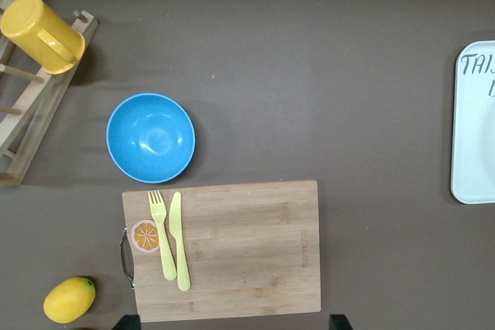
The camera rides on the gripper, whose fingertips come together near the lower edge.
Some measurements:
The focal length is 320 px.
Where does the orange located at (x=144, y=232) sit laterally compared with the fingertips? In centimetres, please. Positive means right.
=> -18.0
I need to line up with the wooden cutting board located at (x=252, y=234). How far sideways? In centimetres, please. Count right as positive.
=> 0.3
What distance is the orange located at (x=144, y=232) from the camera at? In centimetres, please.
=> 54.1
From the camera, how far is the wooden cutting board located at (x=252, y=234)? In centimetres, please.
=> 54.6
